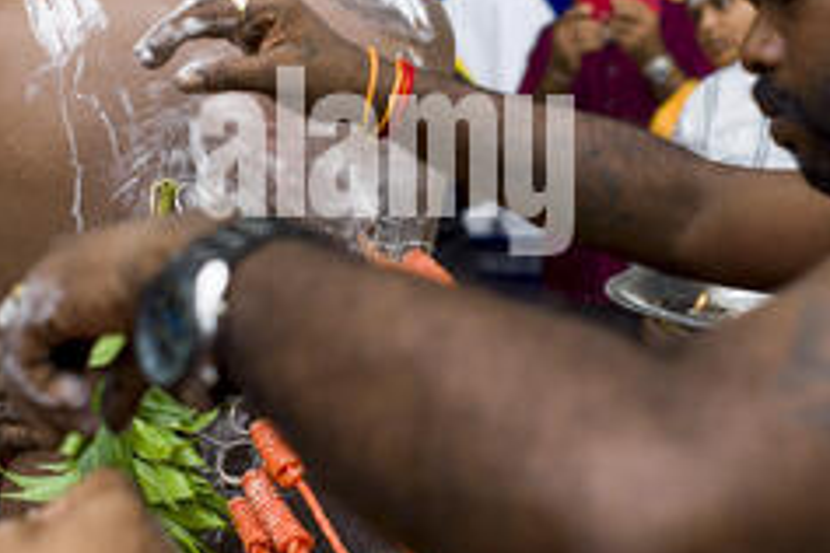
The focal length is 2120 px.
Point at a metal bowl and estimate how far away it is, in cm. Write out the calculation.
Location: (677, 299)
Endpoints: (607, 288), (761, 302)
Apparent span = √((761 − 607)² + (302 − 288)²) = 155 px
Physical span ≈ 14.3 cm
Depth = focal length × physical span / apparent span = 2120 × 14.3 / 155 = 195.6 cm
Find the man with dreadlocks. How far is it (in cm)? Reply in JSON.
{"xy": [85, 1], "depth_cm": 166.5}
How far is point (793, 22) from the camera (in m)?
1.35
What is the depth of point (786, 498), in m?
1.13
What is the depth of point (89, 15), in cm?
166.2
